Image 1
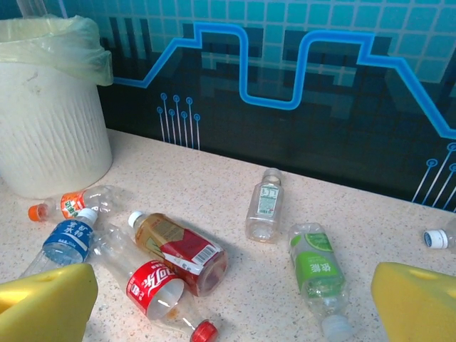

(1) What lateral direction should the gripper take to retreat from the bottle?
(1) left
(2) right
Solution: (1) left
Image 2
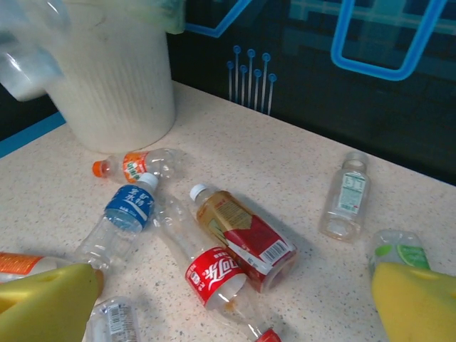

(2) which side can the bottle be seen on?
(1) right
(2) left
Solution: (1) right
